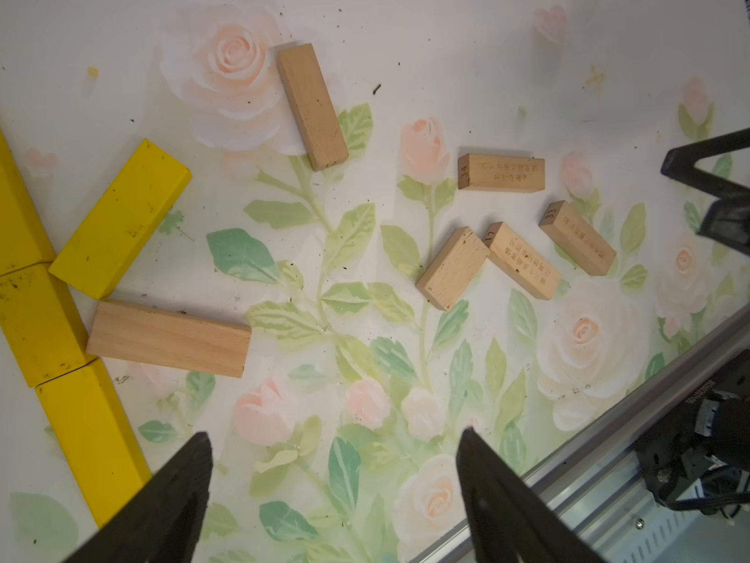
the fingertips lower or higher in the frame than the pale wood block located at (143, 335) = lower
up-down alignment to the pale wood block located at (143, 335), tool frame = down by 3 centimeters
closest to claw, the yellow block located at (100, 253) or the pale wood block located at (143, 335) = the pale wood block
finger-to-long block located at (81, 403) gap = 17 centimeters
